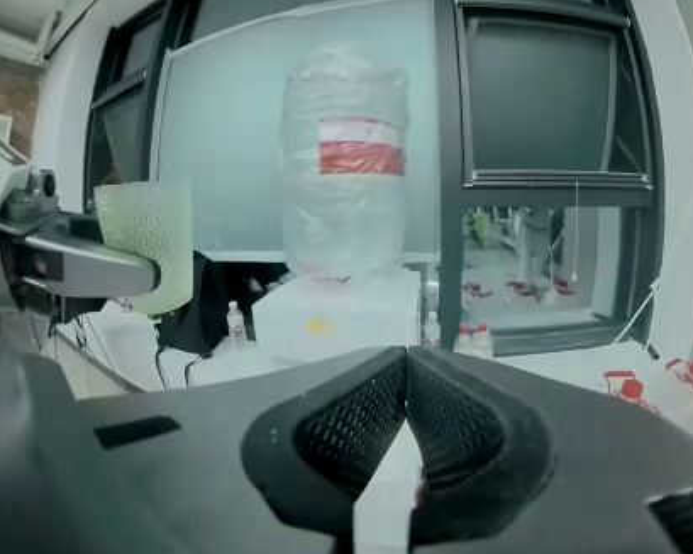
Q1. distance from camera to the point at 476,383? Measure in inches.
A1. About 3.0 in.

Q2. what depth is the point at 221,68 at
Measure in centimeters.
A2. Approximately 109.5 cm.

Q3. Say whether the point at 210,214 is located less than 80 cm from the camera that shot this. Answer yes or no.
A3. No.

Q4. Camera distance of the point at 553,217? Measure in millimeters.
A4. It's about 966 mm away.

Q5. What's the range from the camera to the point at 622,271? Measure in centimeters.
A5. The point at 622,271 sits about 81.2 cm away.

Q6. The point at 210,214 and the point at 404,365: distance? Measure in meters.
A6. About 1.474 m apart.

